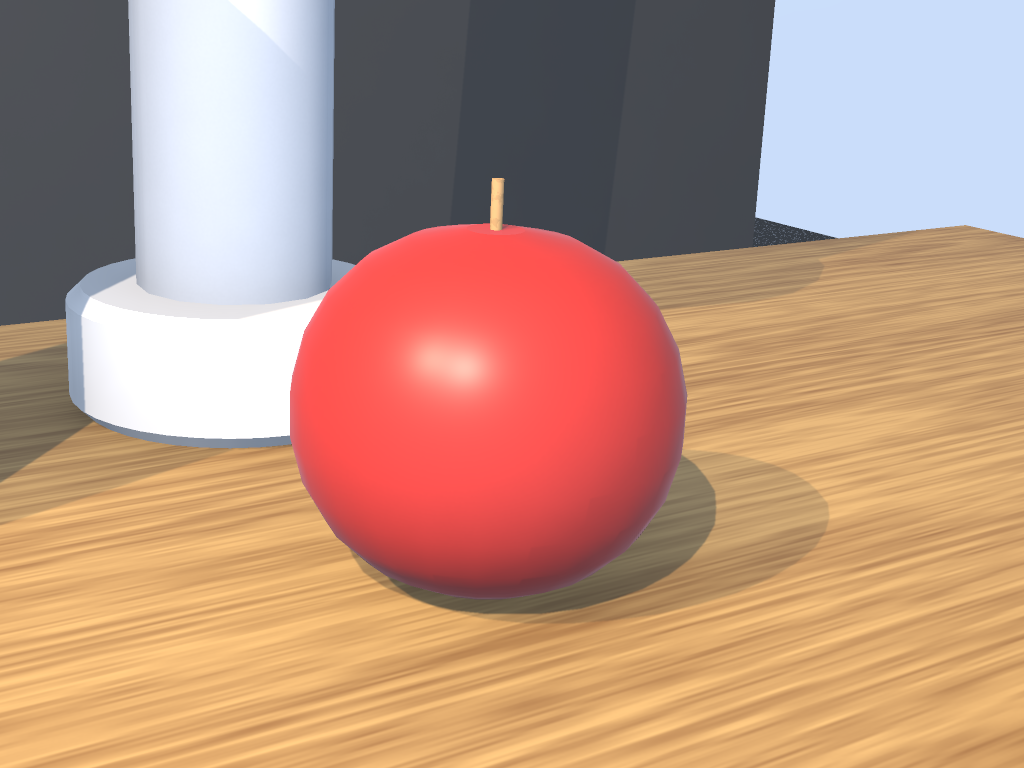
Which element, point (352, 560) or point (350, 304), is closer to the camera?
point (350, 304)

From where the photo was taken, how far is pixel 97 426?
40.5 centimetres

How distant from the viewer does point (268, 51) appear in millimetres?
382

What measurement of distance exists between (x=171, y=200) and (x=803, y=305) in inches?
10.88

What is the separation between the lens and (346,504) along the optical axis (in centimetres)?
28.7

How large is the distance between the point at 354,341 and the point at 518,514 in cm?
4.5

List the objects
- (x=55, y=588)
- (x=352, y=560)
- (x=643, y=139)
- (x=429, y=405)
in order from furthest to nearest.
(x=643, y=139) > (x=352, y=560) > (x=55, y=588) > (x=429, y=405)

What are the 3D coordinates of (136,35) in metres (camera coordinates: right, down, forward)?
(-0.098, -0.091, 0.390)

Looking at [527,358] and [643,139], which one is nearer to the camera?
[527,358]

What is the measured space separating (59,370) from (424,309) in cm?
21.3

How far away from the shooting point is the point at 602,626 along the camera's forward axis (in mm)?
301

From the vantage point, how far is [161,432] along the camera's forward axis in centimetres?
38.9

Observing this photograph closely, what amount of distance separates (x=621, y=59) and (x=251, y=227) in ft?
1.541

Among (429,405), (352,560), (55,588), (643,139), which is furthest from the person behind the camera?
(643,139)

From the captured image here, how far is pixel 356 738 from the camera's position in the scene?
0.256m

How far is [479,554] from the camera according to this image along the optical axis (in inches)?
11.05

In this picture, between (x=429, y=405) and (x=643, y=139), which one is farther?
(x=643, y=139)

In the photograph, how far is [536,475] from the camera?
27.3 centimetres

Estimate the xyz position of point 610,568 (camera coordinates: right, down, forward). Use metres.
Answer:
(0.022, 0.041, 0.329)

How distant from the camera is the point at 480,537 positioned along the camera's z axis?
0.278 metres

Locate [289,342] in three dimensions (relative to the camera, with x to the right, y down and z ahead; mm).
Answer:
(-58, -11, 386)

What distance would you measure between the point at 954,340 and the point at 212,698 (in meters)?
0.352

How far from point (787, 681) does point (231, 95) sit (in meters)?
0.206
